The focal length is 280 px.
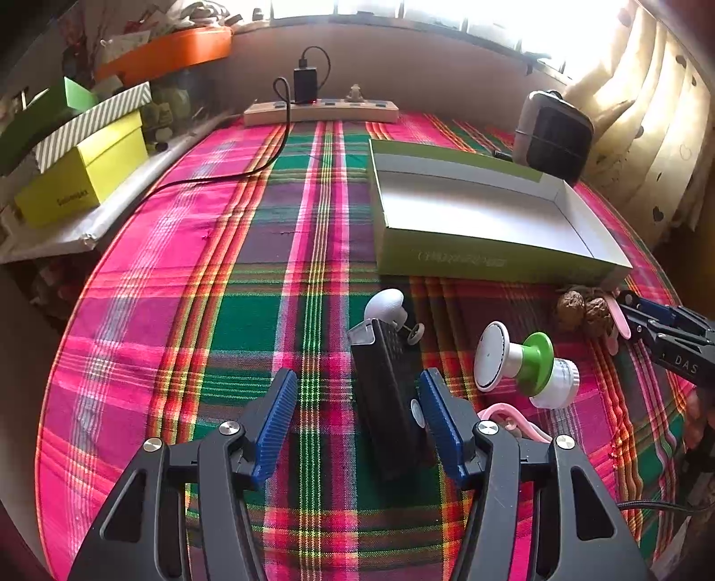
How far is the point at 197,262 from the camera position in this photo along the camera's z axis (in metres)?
0.167

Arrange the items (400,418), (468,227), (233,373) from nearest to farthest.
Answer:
1. (400,418)
2. (233,373)
3. (468,227)

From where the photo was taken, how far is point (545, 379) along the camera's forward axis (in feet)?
0.338

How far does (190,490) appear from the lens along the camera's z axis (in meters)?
0.087

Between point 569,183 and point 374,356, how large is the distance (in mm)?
397

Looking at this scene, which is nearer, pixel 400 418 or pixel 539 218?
pixel 400 418

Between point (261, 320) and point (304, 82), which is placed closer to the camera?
point (261, 320)

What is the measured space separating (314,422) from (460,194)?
232 mm

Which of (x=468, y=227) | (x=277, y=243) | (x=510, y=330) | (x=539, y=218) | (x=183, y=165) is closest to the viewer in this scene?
(x=510, y=330)

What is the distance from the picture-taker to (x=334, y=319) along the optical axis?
14.8 centimetres

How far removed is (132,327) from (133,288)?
3.6 cm

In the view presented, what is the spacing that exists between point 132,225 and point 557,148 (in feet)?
1.678

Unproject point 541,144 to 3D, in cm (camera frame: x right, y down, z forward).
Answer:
(24.6, -21.3, 25.9)

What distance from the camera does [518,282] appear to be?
171mm

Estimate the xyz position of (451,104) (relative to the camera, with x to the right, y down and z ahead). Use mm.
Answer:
(210, -444, 469)

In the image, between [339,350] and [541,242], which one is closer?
[339,350]

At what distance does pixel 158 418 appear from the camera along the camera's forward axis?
0.104 metres

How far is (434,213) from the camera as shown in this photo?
21.2 cm

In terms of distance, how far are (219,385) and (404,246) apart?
0.400 feet

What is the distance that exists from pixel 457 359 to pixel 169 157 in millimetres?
454

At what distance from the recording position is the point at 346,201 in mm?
217

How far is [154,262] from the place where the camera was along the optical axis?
0.166m

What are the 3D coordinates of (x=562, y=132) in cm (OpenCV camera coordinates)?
(27.2, -22.8, 23.4)
